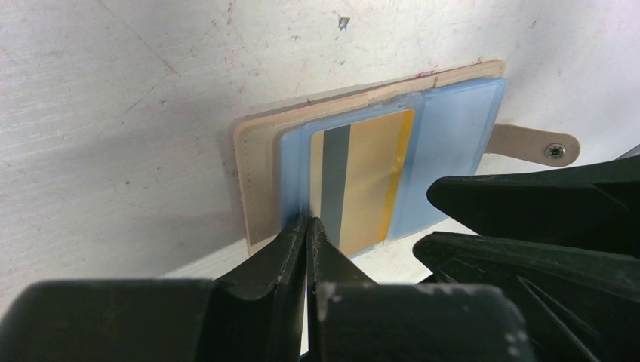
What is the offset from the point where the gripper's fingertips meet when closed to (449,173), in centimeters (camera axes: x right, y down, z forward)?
(8.4, -2.4, 4.7)

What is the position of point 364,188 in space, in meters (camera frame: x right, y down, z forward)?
(0.023, 0.001, 0.163)

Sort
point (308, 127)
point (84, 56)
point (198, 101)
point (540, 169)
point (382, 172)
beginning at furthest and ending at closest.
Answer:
point (540, 169) → point (382, 172) → point (308, 127) → point (198, 101) → point (84, 56)

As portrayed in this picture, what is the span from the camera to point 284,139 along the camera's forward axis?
12.5 centimetres

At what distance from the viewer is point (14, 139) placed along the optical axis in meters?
0.09

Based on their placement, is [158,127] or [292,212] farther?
[292,212]

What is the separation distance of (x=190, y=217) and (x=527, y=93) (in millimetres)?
223

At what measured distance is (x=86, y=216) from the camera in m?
0.10

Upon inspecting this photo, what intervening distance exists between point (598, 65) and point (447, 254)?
9.73 inches

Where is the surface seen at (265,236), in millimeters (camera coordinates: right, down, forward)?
(-24, 23, 149)

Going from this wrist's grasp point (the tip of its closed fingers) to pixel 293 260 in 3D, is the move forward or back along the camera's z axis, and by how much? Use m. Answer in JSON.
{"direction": "back", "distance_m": 0.055}

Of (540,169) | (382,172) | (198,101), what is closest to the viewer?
(198,101)

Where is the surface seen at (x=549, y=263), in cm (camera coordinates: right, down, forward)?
(7.6, 2.6, 10.5)

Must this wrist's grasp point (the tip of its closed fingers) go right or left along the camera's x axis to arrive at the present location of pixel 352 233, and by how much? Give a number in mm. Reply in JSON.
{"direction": "right", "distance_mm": 24}

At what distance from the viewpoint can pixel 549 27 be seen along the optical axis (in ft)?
0.63

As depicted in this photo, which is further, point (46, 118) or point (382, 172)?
point (382, 172)

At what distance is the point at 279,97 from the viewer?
0.394 feet

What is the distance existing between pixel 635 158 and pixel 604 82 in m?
0.20

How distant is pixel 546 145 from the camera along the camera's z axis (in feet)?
0.64

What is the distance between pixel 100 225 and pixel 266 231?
6.4 centimetres

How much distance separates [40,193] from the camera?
9.5 cm

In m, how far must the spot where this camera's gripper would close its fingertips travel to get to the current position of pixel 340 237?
0.03

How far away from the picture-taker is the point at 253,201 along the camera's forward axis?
13.6cm

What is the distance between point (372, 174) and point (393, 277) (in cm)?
12.5

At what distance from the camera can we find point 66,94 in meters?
0.09

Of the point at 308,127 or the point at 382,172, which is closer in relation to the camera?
the point at 308,127

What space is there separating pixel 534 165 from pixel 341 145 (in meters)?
0.24
